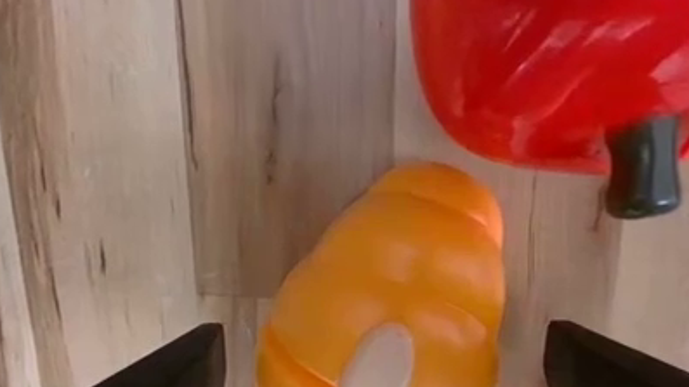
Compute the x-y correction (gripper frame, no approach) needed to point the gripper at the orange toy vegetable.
Left by 0.004 m, up by 0.012 m
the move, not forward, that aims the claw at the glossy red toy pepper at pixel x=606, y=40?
Right by 0.017 m, up by 0.055 m
